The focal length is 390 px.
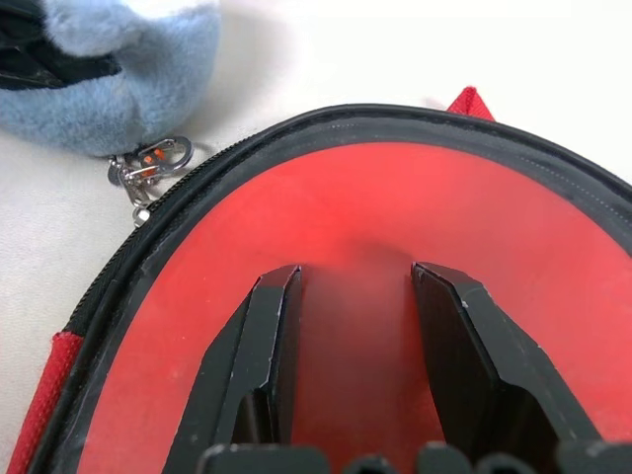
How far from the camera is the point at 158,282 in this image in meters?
0.10

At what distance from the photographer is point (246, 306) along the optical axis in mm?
75

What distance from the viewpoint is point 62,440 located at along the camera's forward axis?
81 millimetres

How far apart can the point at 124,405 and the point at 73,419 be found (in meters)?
0.01

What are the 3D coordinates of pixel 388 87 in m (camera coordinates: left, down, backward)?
(-0.032, -0.061, -0.159)

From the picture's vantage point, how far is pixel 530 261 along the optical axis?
10.7 cm

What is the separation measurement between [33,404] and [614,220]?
158mm

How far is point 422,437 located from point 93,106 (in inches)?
4.79

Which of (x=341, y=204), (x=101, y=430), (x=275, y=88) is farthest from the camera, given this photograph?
(x=275, y=88)

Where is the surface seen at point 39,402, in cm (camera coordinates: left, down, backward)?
(5.8, 3.5, -8.2)

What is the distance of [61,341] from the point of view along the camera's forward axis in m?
0.09

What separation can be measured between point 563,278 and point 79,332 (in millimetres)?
123

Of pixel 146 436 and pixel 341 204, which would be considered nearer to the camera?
pixel 146 436

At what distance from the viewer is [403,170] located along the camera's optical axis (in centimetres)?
11.9

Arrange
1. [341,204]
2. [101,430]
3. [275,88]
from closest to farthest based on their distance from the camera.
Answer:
1. [101,430]
2. [341,204]
3. [275,88]

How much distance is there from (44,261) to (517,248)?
141 mm

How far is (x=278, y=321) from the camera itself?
0.07 metres

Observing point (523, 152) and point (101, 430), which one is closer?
point (101, 430)

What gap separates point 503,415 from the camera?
6.1 centimetres

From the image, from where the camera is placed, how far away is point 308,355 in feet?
0.31

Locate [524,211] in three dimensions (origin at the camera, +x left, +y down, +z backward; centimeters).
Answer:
(-6.4, -0.7, -11.5)

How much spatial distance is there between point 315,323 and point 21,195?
0.353ft
